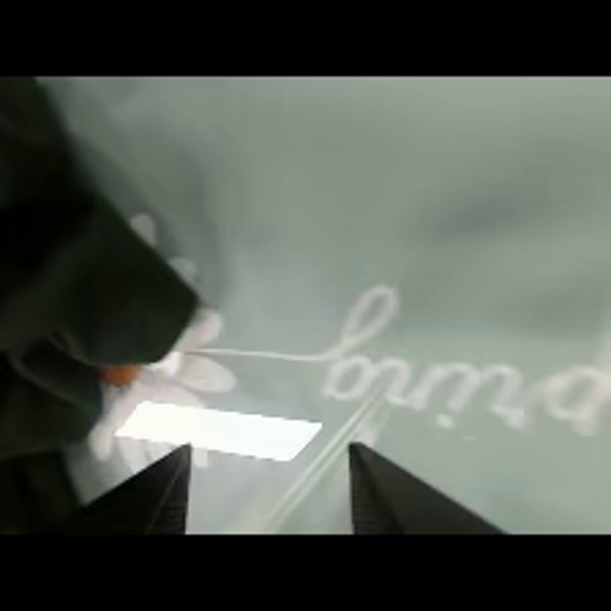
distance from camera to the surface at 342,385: 0.21 meters
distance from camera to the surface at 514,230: 0.16 meters
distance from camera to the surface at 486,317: 0.18 meters
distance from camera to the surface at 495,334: 0.18 meters
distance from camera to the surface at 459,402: 0.19 meters
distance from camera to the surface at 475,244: 0.17 meters
